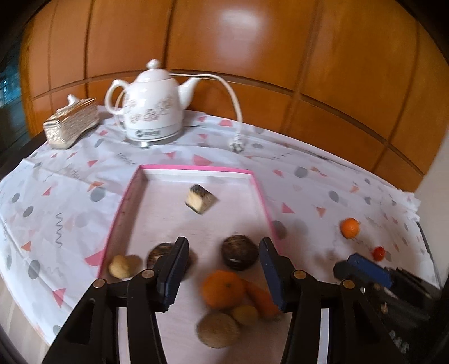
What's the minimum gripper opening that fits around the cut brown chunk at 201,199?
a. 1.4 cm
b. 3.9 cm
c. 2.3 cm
b.
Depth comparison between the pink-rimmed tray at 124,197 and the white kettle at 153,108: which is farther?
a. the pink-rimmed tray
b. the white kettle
b.
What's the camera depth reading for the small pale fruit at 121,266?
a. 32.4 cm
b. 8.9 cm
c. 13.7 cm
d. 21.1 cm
c.
